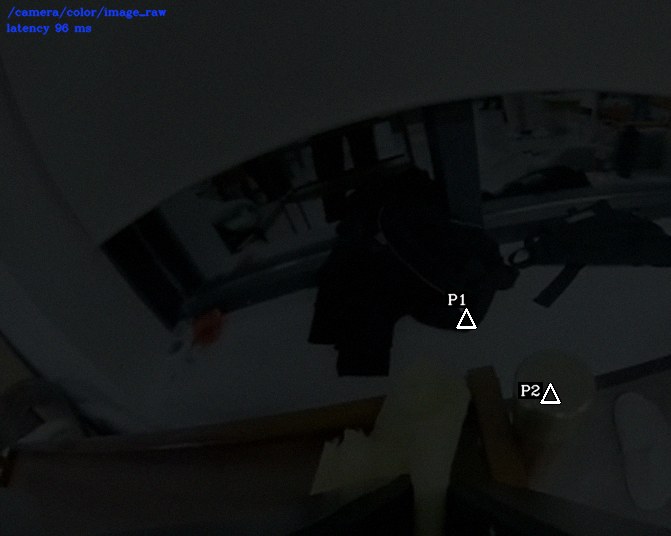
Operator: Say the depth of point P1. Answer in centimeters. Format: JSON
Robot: {"answer_cm": 50}
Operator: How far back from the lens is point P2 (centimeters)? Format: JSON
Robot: {"answer_cm": 6}
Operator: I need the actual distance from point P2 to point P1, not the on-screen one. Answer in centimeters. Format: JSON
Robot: {"answer_cm": 48}
